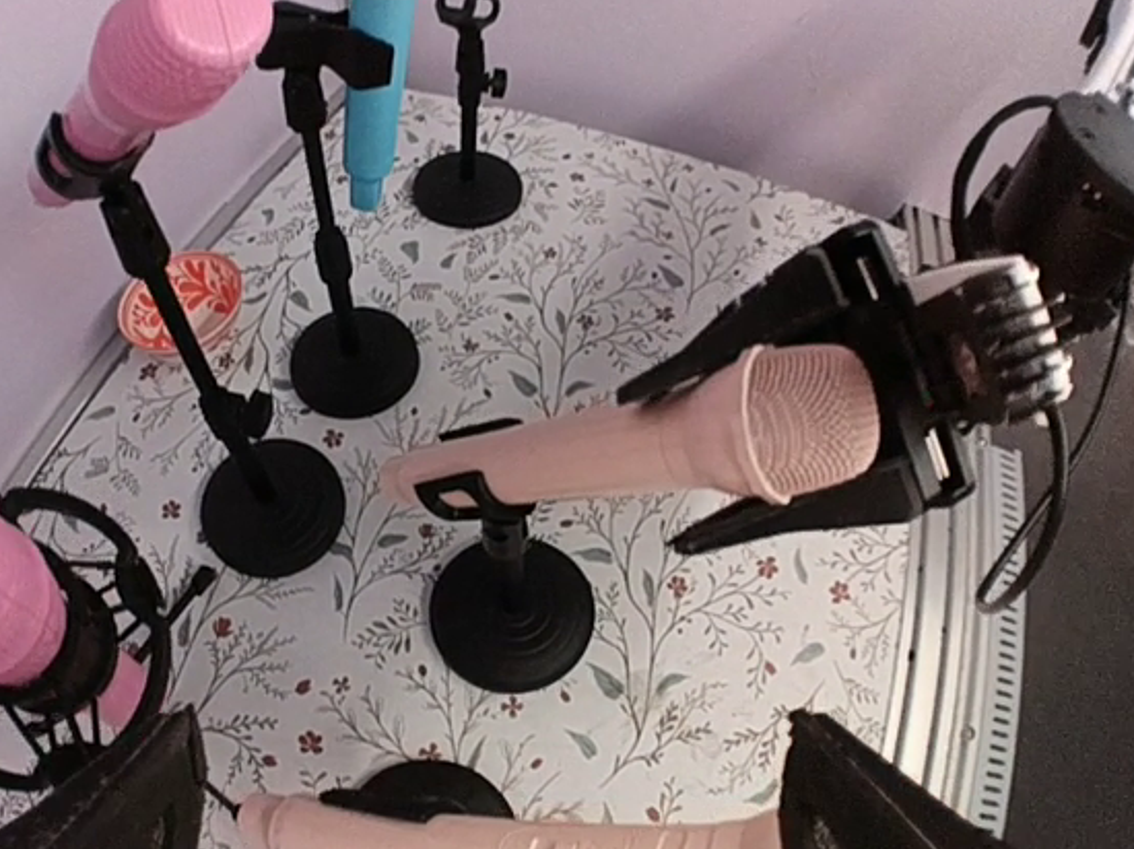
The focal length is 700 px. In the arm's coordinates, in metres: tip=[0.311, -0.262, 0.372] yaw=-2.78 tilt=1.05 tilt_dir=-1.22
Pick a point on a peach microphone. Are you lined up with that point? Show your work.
Peach microphone: pixel (658, 439)
Where the gripper would land if lowered straight down: (475, 815)
Error right in the image ≈ 0.056 m
Error up in the image ≈ 0.107 m
Image right, in the arm's axes = (cos(yaw), sin(yaw)) = (cos(-2.78), sin(-2.78)) = (-0.935, -0.354)
Image up, in the arm's axes = (-sin(yaw), cos(yaw)) = (0.354, -0.935)
Move = error right * image right + error up * image up = 0.056 * (-0.935, -0.354) + 0.107 * (0.354, -0.935) = (-0.014, -0.120) m
Goal = tip + move = (0.311, -0.262) + (-0.014, -0.120) = (0.297, -0.382) m
Distance to move = sqrt((-0.014)^2 + (-0.120)^2) = 0.121 m
Lined up (within 0.02 m)? 0.121 >= 0.02, so no
